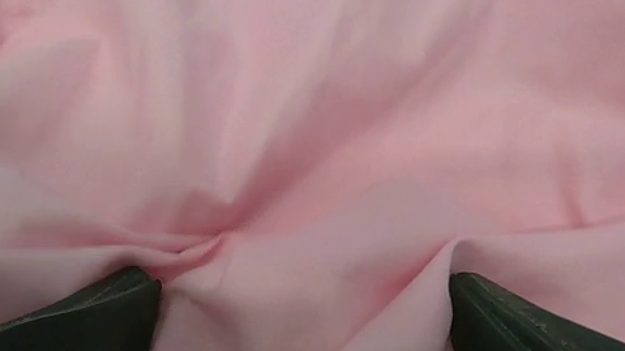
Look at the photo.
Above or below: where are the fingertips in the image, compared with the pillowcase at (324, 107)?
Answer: below
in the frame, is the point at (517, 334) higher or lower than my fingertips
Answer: lower
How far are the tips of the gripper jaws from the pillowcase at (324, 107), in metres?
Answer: 0.054 metres
